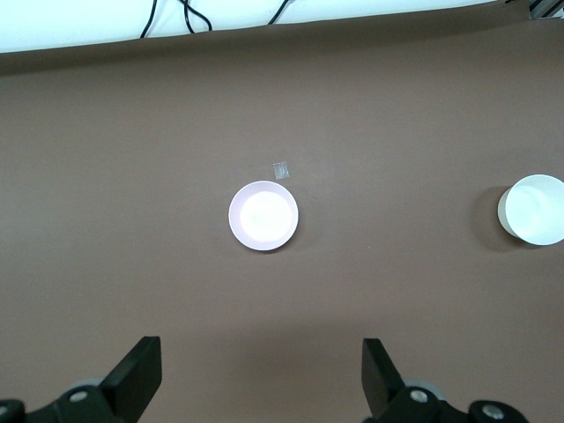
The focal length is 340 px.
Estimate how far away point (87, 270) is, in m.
0.63
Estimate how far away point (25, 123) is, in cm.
65.6
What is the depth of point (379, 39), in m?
0.64
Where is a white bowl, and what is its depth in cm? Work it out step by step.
Position in the image: (535, 209)
Edge pixels: (530, 175), (530, 244)
Apparent size = 244 - 175 = 69 px
True size ≈ 11.9 cm
Depth = focal length * true size / apparent size = 340 * 11.9 / 69 = 58.6 cm
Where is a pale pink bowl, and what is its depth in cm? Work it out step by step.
Position in the image: (263, 216)
Edge pixels: (228, 215), (298, 215)
Apparent size = 298 - 228 = 70 px
True size ≈ 12.6 cm
Depth = focal length * true size / apparent size = 340 * 12.6 / 70 = 61.2 cm
